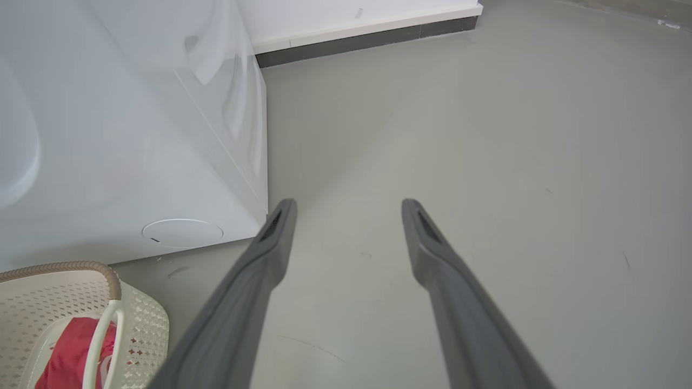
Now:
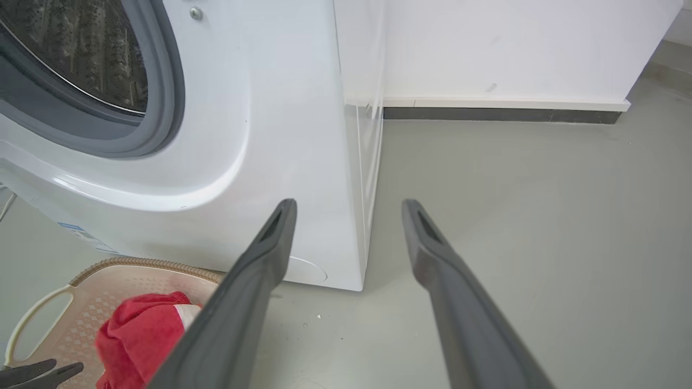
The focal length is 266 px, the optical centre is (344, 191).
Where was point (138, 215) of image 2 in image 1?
out of view
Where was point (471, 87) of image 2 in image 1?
[339, 16]
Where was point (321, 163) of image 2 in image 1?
[120, 97]
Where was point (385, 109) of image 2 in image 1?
[259, 56]
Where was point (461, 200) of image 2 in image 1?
[350, 128]
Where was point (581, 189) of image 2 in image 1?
[450, 93]
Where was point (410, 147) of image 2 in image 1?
[295, 90]
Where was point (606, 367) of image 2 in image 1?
[484, 231]
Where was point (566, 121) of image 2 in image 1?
[433, 35]
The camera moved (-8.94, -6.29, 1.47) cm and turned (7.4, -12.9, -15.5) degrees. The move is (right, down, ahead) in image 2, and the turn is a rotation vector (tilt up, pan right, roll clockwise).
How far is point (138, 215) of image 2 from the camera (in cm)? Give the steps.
In image 1: out of view, so can't triangulate
Estimated depth ≈ 39.0 cm
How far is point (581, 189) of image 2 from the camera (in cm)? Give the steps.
In image 1: (450, 93)
Lens distortion: too large to triangulate
Estimated depth ≈ 60.1 cm
